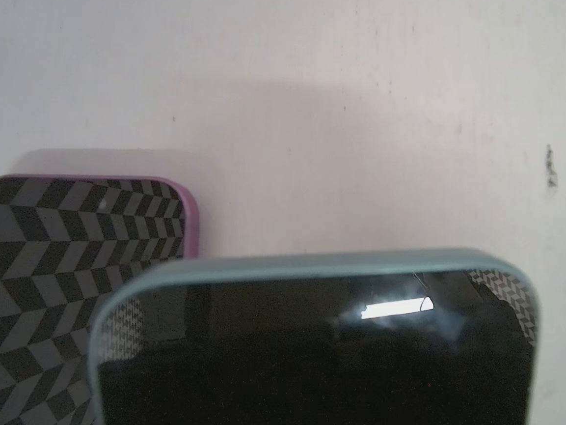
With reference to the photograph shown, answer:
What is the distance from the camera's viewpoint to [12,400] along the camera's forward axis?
0.365ft

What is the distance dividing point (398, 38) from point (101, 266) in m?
0.123

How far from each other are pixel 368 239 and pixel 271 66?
6.7 cm

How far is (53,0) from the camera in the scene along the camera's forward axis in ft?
0.456

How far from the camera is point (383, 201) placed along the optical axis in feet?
0.353

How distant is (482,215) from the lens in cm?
10.2

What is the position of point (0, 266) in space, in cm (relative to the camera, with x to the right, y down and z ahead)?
(-8.8, 1.6, 11.4)

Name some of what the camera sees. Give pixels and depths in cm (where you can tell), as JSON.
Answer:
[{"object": "pink-edged phone", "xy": [70, 299], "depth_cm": 11.2}, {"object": "teal-edged phone", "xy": [314, 377]}]

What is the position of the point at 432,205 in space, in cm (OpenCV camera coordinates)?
(5.0, -0.2, 10.5)

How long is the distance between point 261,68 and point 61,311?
3.92 inches

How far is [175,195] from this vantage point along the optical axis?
10.9 centimetres

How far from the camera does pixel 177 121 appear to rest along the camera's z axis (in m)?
0.123

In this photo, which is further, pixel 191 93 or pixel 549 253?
pixel 191 93

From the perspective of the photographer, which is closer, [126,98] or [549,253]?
[549,253]

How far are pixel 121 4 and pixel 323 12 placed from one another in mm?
78

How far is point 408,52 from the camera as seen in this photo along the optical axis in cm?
11.2

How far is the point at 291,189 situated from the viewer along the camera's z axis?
114mm
